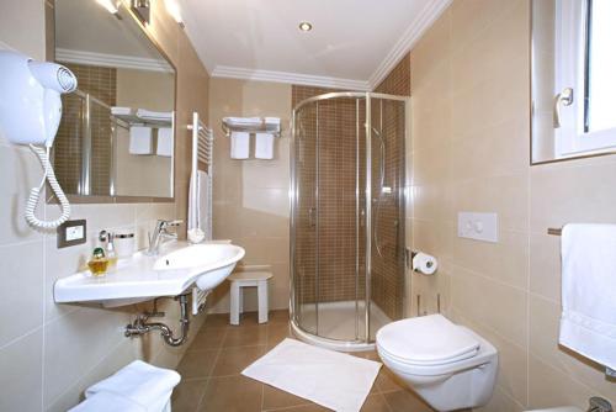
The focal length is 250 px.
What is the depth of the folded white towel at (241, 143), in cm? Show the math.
Edge pixels: (239, 131), (239, 159)
Actual span ~ 27.7 cm
Span in the image = 159 - 131 = 28 px
Distance = focal length * actual span / span in the image = 250 * 27.7 / 28 = 247.3 cm
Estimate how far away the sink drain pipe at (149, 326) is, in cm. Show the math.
Edge pixels: (125, 327), (189, 326)
Actual span ~ 30.9 cm
Span in the image = sqrt((189 - 125)**2 + (327 - 326)**2) = 64 px
Distance = focal length * actual span / span in the image = 250 * 30.9 / 64 = 120.7 cm
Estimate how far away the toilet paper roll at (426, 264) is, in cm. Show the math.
Edge pixels: (411, 263), (438, 263)
Actual span ~ 17.6 cm
Span in the image = 438 - 411 = 27 px
Distance = focal length * actual span / span in the image = 250 * 17.6 / 27 = 163.0 cm
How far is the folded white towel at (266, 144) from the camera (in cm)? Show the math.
Edge pixels: (264, 132), (264, 159)
Actual span ~ 26.7 cm
Span in the image = 159 - 132 = 27 px
Distance = focal length * actual span / span in the image = 250 * 26.7 / 27 = 247.2 cm
